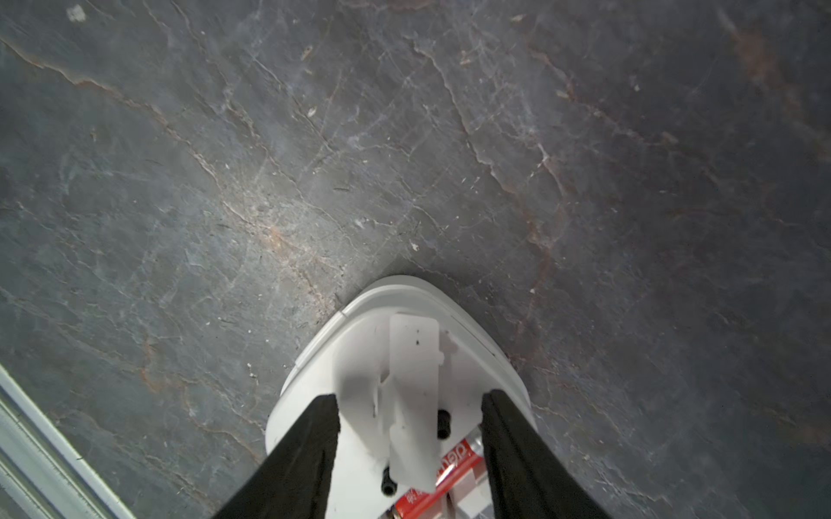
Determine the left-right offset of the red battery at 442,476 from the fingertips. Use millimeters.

right by 13 mm

